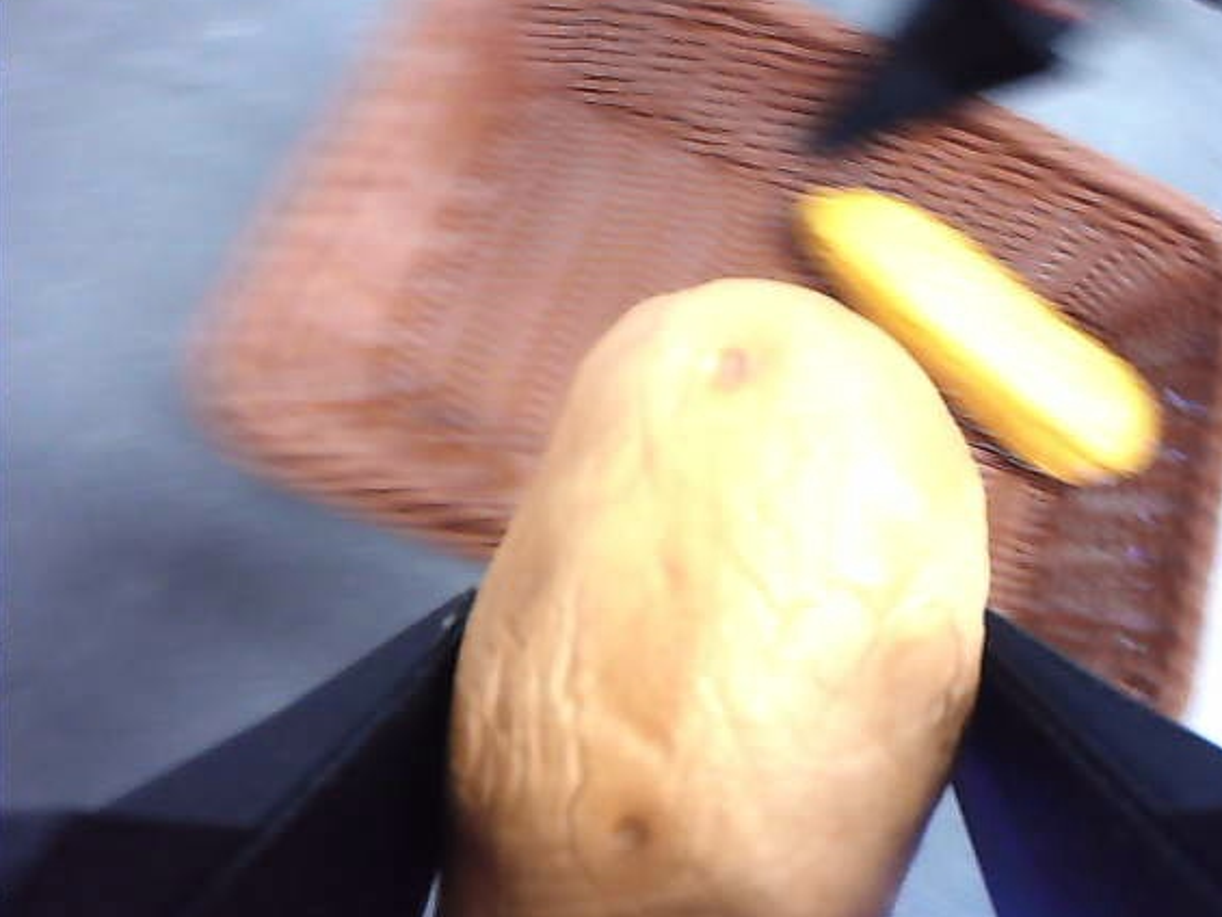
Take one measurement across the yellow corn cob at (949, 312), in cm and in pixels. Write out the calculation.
Physical size ≈ 16.1 cm
Endpoints: (804, 197), (1143, 466)
Size in pixels = sqrt((1143 - 804)^2 + (466 - 197)^2) = 433 px
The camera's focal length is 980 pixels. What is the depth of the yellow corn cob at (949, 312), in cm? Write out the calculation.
Distance from the camera = focal length * physical size / size in pixels = 980 * 16.1 / 433 = 36.4 cm
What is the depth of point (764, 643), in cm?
10.1
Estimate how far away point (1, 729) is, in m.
0.35
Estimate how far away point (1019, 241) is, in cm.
39.2
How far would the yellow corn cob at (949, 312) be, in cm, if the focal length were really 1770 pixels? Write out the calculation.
Distance from the camera = focal length * physical size / size in pixels = 1770 * 16.1 / 433 = 65.8 cm
